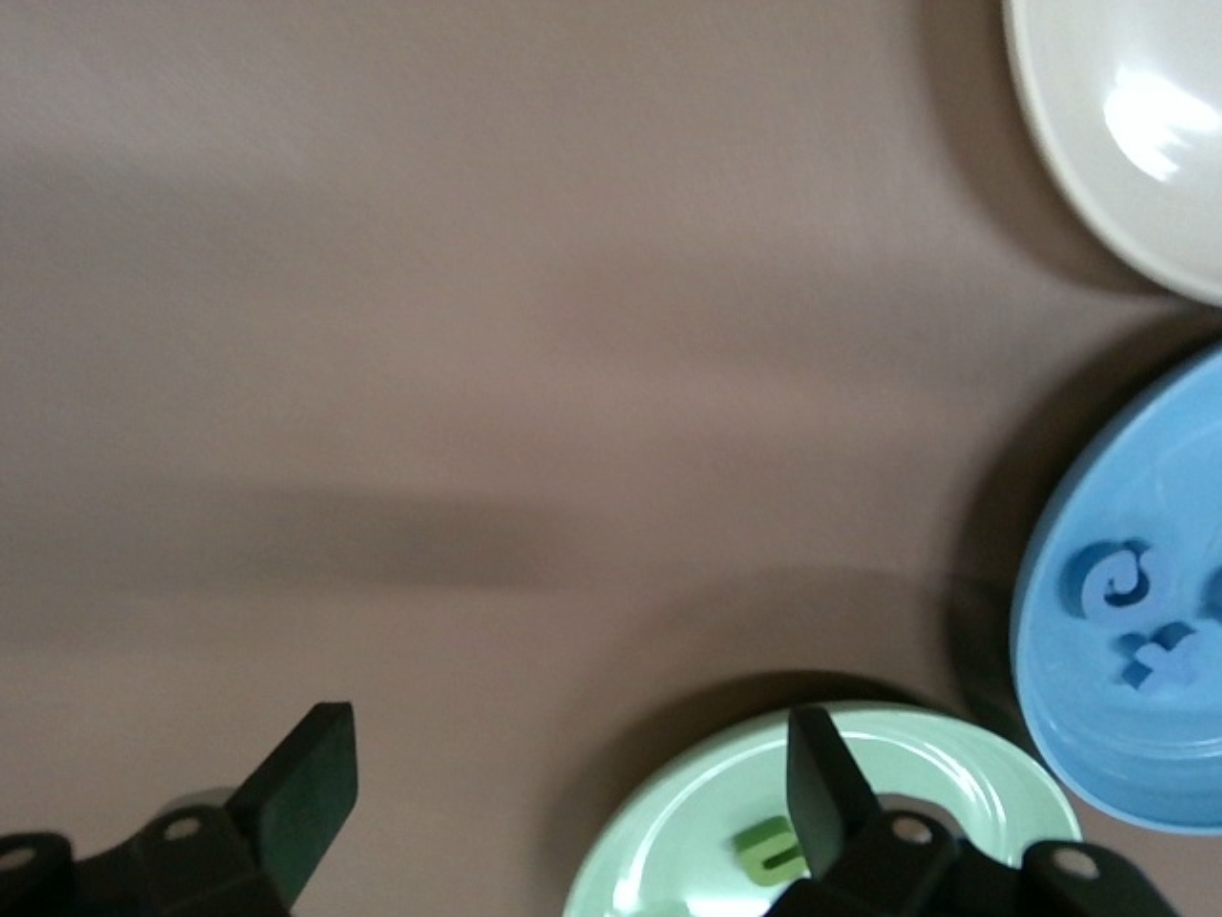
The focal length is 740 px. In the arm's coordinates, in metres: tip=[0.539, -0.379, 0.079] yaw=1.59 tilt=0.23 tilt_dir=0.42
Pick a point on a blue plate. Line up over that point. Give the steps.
Blue plate: pixel (1117, 600)
Going straight down, the gripper lands at: (561, 575)
Gap right in the image ≈ 0.196 m
Gap up in the image ≈ -0.017 m
Image right, in the arm's axes = (cos(yaw), sin(yaw)) = (cos(1.59), sin(1.59)) = (-0.019, 1.000)
Image up, in the arm's axes = (-sin(yaw), cos(yaw)) = (-1.000, -0.019)
Move = gap right × image right + gap up × image up = 0.196 × (-0.019, 1.000) + (-0.017) × (-1.000, -0.019) = (0.013, 0.196) m
Goal = tip + move = (0.539, -0.379) + (0.013, 0.196) = (0.552, -0.183) m
Length of the move = √(0.013² + 0.196²) = 0.196 m
Lined up already (within 0.02 m)? 0.196 ≥ 0.02, so no
